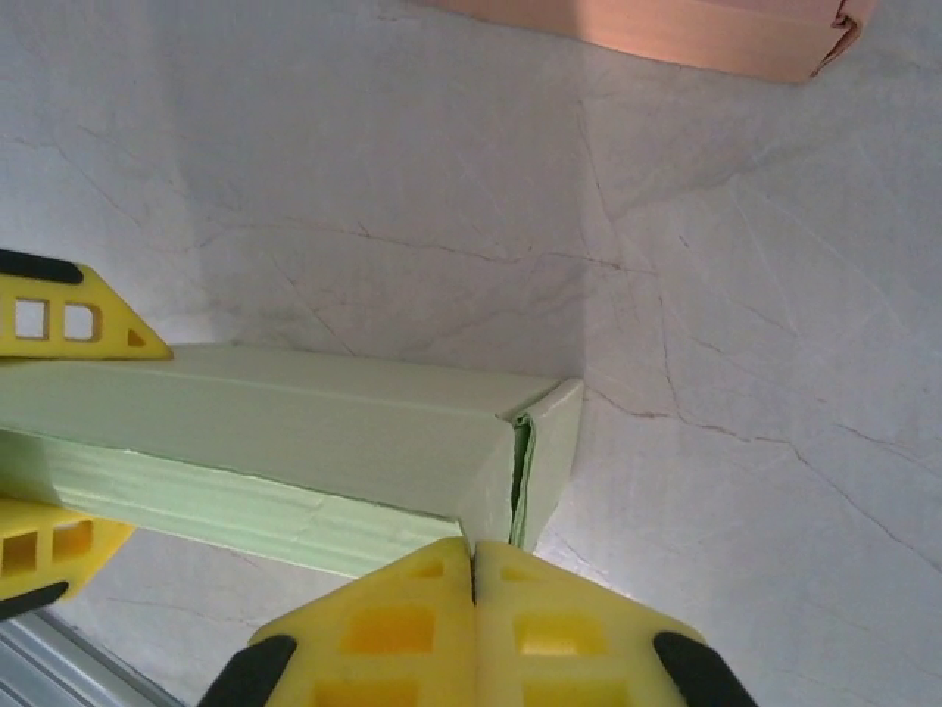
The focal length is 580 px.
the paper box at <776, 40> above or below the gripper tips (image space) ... Above
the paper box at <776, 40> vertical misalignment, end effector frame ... Up: 8.1 centimeters
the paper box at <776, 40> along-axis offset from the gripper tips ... 11.0 centimeters
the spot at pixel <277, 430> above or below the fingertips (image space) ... Above
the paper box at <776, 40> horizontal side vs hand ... Right
